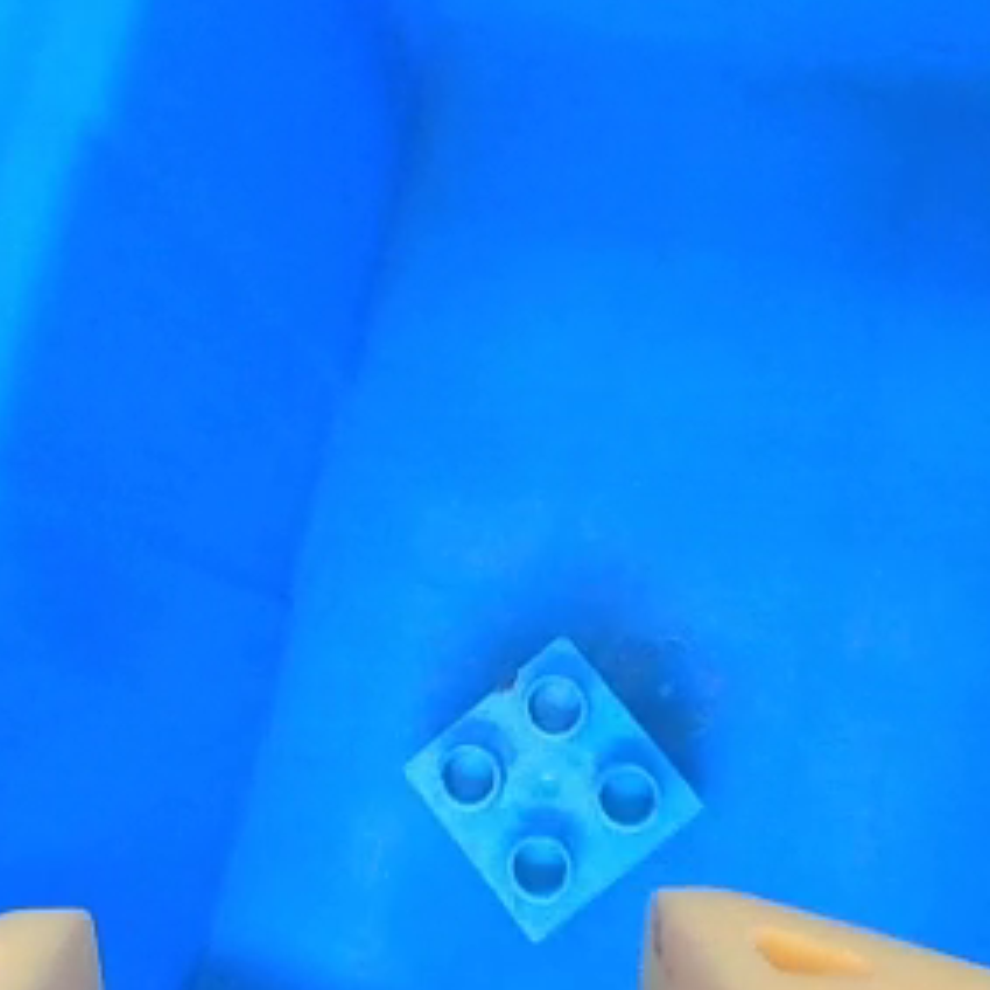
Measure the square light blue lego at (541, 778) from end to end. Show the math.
Real span ≈ 3.1 cm
Opposite edges: (481, 704), (620, 875)
Span in the image = √((620 − 481)² + (875 − 704)²) = 220 px
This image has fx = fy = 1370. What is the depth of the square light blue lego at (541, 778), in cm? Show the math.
Distance = focal length × real span / span in the image = 1370 × 3.1 / 220 = 19.3 cm
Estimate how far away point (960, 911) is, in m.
0.200
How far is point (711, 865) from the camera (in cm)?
20.9
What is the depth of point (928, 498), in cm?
21.4
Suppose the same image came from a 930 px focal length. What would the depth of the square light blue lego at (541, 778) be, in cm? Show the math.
Distance = focal length × real span / span in the image = 930 × 3.1 / 220 = 13.1 cm
